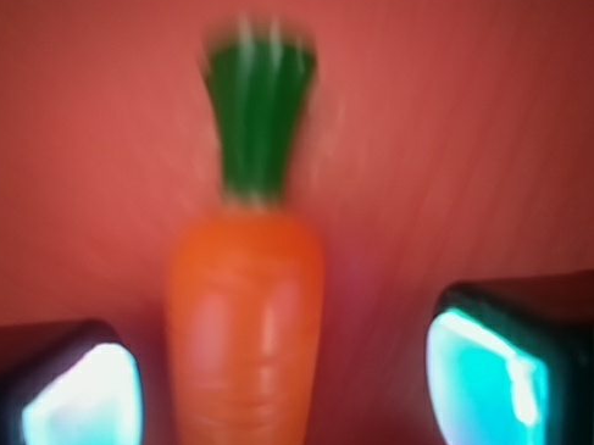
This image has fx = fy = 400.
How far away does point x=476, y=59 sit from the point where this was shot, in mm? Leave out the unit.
97

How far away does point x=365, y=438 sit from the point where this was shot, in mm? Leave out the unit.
100

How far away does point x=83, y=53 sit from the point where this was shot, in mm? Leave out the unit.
96

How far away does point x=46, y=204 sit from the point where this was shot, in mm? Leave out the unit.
96

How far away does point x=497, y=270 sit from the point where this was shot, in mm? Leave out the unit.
98

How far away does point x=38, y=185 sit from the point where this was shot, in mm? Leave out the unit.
96

